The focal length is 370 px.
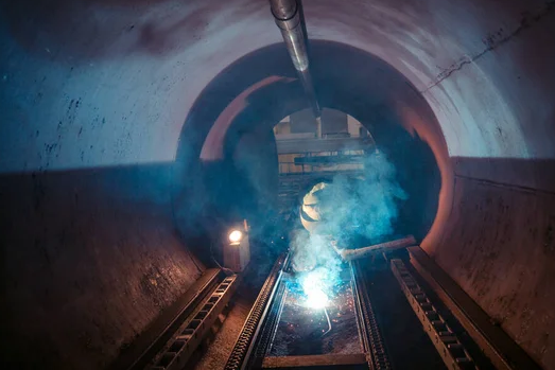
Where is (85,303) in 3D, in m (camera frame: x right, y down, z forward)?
(-2.01, 1.25, 3.95)

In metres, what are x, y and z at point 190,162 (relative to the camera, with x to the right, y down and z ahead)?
(-1.73, -0.44, 7.49)

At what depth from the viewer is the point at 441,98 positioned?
18.5 ft

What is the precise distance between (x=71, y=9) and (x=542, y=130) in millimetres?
4176

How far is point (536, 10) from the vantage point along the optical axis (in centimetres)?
254

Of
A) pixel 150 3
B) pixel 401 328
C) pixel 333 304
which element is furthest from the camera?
pixel 333 304

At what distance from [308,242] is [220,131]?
3908 millimetres

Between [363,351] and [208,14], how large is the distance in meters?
4.58

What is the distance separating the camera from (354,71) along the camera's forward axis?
7425 millimetres

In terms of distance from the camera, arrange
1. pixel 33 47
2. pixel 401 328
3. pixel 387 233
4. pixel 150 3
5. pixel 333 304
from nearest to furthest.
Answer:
pixel 33 47 < pixel 150 3 < pixel 401 328 < pixel 333 304 < pixel 387 233

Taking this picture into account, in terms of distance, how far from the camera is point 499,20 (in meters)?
2.95

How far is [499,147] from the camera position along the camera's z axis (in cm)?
451

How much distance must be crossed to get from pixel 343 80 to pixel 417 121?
5.85 ft

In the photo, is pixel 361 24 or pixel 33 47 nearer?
pixel 33 47

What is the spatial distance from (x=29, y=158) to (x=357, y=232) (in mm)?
7938

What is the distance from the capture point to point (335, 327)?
18.4 ft

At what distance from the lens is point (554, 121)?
10.4 feet

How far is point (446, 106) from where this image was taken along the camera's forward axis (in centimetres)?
569

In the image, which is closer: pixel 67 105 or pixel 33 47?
pixel 33 47

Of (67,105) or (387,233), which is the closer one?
(67,105)

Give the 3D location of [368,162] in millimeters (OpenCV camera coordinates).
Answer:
(2660, -646, 10728)

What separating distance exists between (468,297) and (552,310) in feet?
5.04

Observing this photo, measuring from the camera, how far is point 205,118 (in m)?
7.67
